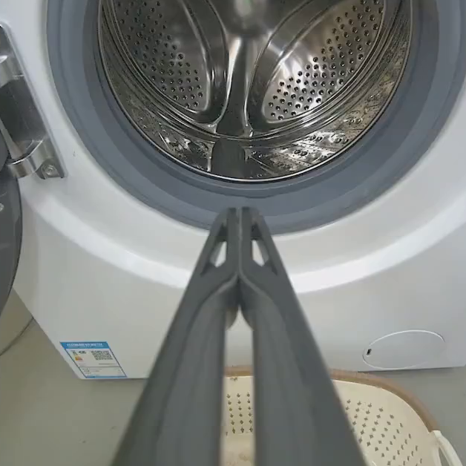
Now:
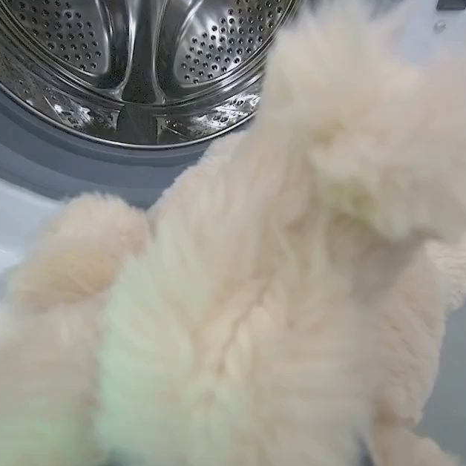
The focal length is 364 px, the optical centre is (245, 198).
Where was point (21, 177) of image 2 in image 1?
[156, 203]
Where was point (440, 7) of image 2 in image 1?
out of view
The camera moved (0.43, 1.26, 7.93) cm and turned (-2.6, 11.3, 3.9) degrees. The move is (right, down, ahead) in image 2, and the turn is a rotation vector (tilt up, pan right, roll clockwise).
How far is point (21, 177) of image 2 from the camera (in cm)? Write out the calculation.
Same point in image 1: (156, 203)
Lens distortion: small
Without the rotation = (156, 203) rotated by (2.6, -11.3, -3.9) degrees = (75, 195)
Shift in x = 75 - 21 = 54 px
Pixels from centre = 75 - 245 = -170 px
Depth = (focal length * move right - pixels from centre * move ahead) / shift = (364 * 0.43 - (-170) * 7.93) / 54 = (156.52 - (-1348.1)) / 54 = 1504.62 / 54 = 27.9 cm
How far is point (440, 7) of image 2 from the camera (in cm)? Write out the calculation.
Same point in image 1: out of view, so can't triangulate
Depth ~ 24.9 cm
